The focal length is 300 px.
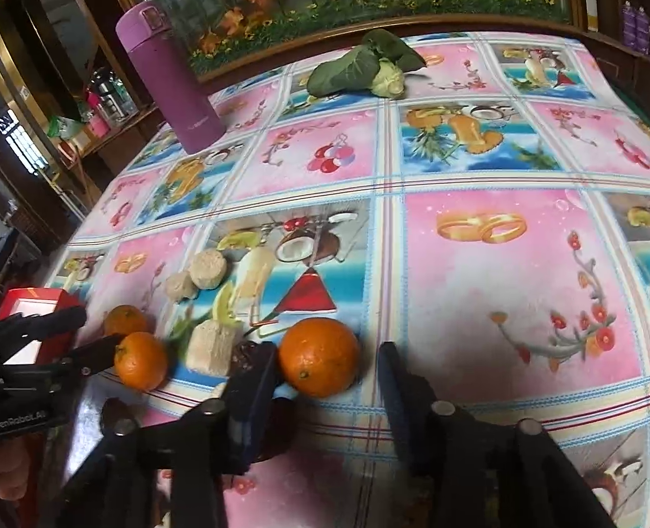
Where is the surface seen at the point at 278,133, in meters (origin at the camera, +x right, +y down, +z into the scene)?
(-0.051, -0.146, 0.312)

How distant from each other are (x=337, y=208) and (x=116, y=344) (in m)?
0.17

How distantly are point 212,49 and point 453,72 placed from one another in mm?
1217

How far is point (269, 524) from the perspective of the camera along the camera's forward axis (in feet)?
0.30

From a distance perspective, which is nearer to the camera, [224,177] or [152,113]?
[224,177]

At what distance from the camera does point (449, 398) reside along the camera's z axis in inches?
4.23

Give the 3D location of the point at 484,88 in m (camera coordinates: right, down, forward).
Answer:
(0.180, -0.201, 0.266)

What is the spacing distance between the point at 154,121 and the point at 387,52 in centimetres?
136.9

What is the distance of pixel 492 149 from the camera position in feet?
0.64

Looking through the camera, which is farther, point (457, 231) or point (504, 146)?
point (504, 146)

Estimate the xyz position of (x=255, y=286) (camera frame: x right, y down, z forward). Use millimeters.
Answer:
(-42, 13, 178)

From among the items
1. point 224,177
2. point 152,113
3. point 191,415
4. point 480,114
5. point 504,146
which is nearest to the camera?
point 191,415

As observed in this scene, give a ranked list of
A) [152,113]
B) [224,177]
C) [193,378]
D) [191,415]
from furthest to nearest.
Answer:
[152,113]
[224,177]
[193,378]
[191,415]

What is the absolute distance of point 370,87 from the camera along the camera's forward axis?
0.30m

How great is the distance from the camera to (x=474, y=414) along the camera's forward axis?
3.92 inches

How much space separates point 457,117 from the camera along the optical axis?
23.6 centimetres

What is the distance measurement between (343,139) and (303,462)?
247 mm

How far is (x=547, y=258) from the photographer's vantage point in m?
0.13

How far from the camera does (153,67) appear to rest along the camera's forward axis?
10.33 inches

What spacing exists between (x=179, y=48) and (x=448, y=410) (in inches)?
17.07

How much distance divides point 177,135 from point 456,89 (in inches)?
13.93

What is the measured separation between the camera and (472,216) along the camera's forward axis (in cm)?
16.1

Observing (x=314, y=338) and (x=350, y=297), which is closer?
(x=314, y=338)
